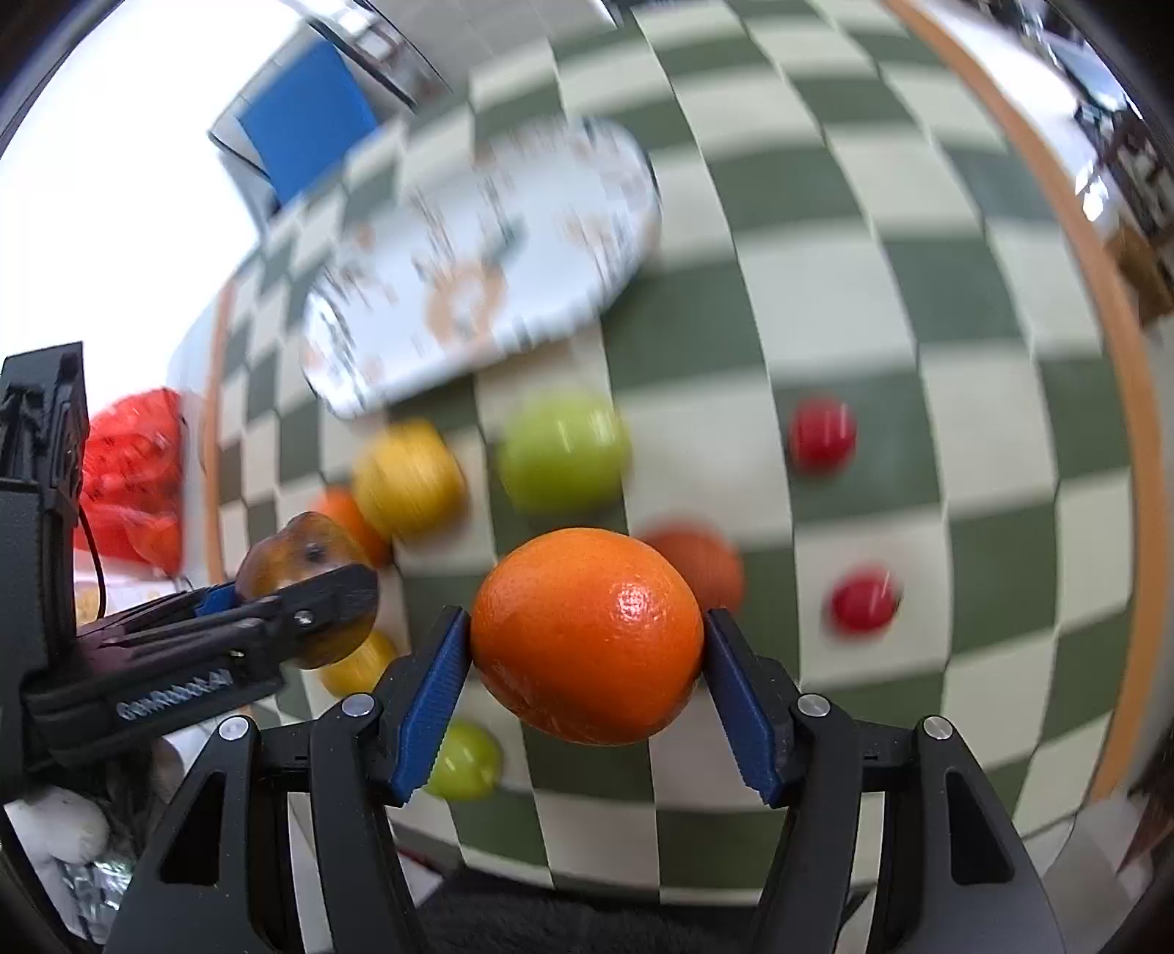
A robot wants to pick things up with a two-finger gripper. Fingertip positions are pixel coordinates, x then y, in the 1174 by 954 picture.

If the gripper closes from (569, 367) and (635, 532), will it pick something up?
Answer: Yes

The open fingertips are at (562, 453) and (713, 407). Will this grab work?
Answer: No

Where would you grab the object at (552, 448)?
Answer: [[566, 389], [588, 530]]

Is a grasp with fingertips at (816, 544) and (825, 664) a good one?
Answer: No

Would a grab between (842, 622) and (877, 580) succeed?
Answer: No

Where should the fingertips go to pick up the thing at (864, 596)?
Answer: [[820, 644], [897, 557]]

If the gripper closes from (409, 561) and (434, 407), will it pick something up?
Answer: Yes

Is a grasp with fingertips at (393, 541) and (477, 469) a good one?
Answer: Yes

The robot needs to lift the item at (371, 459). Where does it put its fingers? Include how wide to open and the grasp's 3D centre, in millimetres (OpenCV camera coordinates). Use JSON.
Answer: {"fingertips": [[421, 558], [427, 413]], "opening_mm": 81, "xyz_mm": [-89, -7, 241]}

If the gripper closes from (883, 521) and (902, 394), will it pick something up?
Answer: No

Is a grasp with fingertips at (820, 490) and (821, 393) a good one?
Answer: Yes

